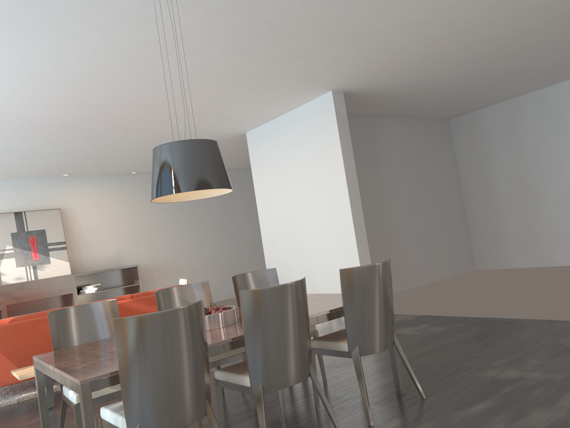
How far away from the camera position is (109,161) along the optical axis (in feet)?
30.3

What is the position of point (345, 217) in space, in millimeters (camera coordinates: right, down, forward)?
(845, 102, 6842)

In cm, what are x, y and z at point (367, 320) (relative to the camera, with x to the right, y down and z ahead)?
(54, 72, 320)

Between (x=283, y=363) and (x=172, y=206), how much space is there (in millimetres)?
9034

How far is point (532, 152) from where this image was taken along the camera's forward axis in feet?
29.4

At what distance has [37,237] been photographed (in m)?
9.40

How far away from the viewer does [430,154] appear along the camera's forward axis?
9.71 meters

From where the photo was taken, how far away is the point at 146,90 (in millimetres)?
5676

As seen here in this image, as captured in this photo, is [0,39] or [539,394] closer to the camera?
[539,394]

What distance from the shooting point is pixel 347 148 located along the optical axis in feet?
22.6

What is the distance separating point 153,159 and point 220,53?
207 cm

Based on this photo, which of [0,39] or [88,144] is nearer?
[0,39]

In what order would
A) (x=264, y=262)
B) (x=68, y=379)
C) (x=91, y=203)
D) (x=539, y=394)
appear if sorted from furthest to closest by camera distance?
(x=264, y=262) → (x=91, y=203) → (x=539, y=394) → (x=68, y=379)

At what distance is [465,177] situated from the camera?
10.1 meters

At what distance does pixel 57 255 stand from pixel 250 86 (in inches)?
226

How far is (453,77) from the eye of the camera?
715 cm

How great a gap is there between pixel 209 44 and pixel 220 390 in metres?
3.17

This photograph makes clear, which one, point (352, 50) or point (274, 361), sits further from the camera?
point (352, 50)

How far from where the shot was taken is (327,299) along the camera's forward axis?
374 centimetres

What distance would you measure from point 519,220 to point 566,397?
6.87m

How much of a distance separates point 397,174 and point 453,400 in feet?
20.3

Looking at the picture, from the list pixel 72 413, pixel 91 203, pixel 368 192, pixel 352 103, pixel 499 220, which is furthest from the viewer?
pixel 91 203

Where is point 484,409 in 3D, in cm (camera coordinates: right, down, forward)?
(122, 122, 302)
